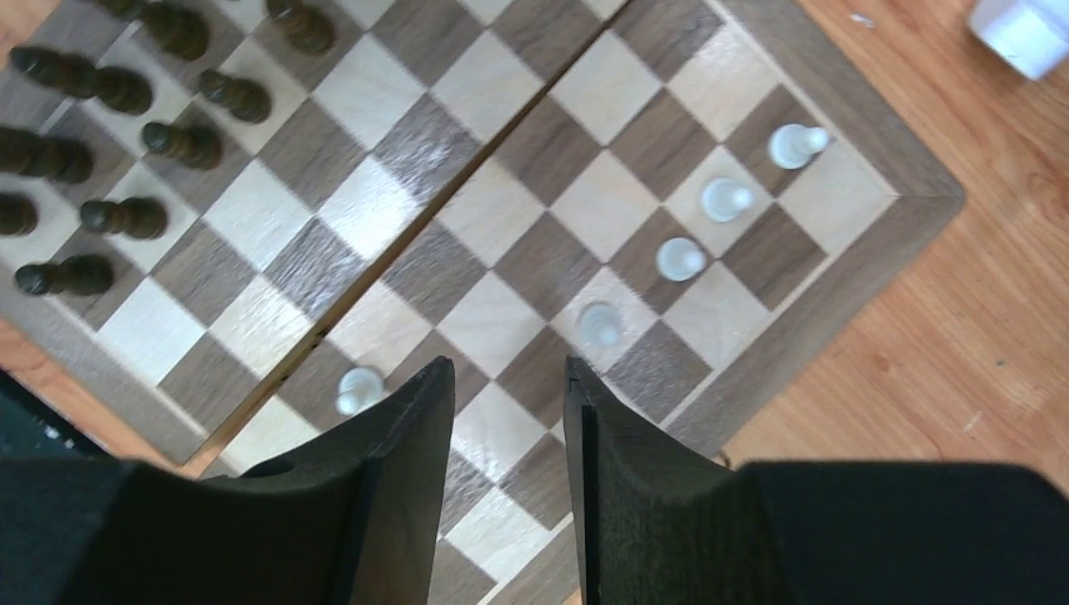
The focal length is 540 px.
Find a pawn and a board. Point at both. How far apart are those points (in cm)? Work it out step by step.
Pawn: at (190, 144), depth ≈ 18.1 cm
Board: at (702, 72), depth ≈ 19.3 cm
Gap in the image plane ≈ 17.9 cm
Depth gap = 19.3 − 18.1 = 1.2 cm
Total distance = √(gap in the image plane² + depth gap²) = √(17.9² + 1.2²) = 17.9 cm
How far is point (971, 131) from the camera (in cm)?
22.2
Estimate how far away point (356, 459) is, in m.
0.078
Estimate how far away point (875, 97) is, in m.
0.196
